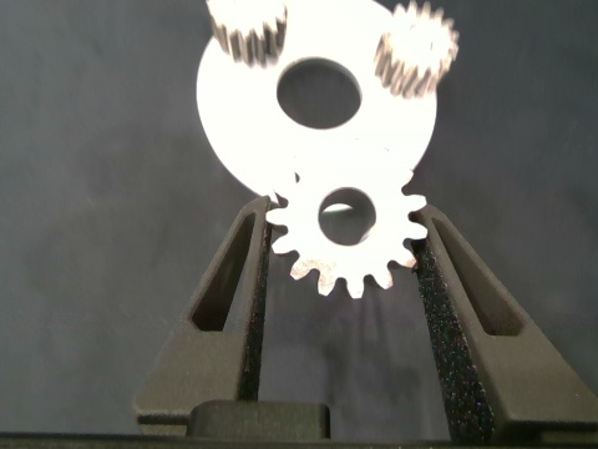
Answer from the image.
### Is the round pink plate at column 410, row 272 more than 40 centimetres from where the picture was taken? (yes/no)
Not in this picture

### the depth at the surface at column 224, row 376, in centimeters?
6.8

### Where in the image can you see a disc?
column 236, row 106

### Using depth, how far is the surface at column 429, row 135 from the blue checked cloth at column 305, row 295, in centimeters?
Not found

